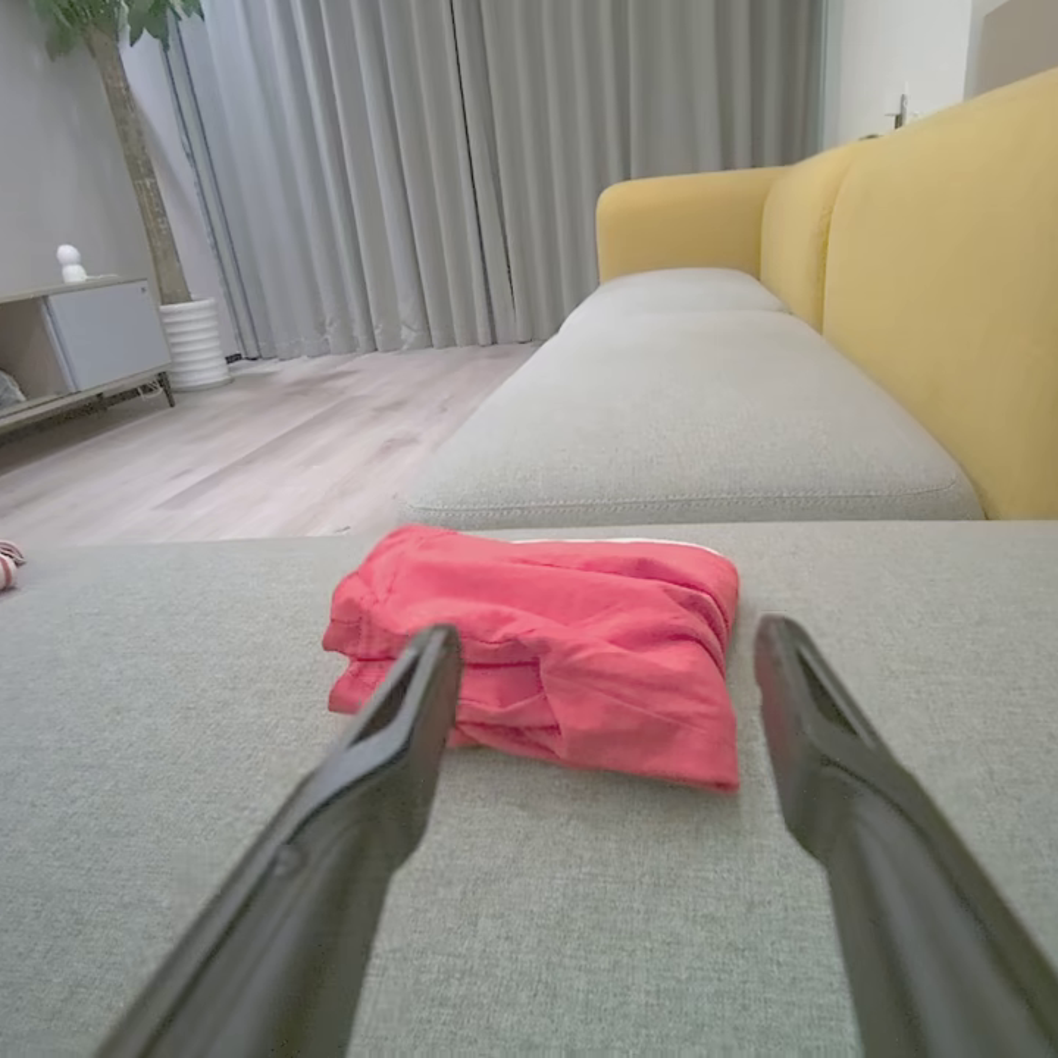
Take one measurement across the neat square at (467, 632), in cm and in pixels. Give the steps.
Actual span ~ 15.2 cm
Opposite edges: (329, 613), (725, 669)
Span in the image = sqrt((725 - 329)**2 + (669 - 613)**2) = 400 px
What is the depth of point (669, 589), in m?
0.281
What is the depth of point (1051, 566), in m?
0.393
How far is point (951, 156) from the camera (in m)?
0.807
